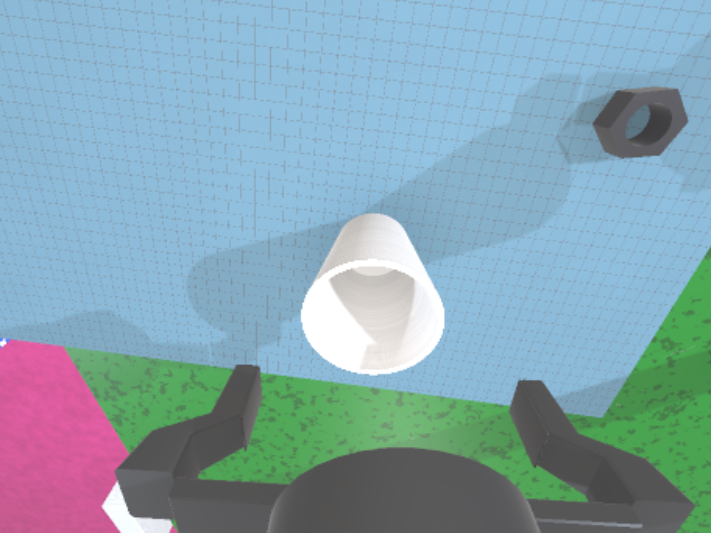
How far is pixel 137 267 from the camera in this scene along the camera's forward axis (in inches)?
10.55

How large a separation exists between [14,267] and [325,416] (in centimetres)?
27.0

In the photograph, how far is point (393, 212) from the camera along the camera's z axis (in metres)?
0.239

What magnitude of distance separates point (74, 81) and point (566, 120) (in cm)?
27.9

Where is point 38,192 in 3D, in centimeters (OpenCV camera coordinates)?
(-21.2, -4.9, 24.3)

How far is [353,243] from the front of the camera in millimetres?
189

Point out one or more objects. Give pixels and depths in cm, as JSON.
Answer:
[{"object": "cup", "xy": [373, 301], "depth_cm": 23.8}, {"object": "nut", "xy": [654, 130], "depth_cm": 20.2}]

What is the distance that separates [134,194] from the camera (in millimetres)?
240

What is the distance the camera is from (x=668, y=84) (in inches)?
7.81

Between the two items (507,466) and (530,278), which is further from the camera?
(507,466)

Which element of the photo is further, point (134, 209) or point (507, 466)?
point (507, 466)

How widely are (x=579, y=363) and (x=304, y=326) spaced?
0.226 m

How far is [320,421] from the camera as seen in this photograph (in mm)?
340

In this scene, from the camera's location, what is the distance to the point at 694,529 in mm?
388

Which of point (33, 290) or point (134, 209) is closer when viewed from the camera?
point (134, 209)

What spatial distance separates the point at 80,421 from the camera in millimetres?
1756

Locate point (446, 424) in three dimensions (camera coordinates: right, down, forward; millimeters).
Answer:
(78, 137, 333)

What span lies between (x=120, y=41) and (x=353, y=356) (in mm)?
212
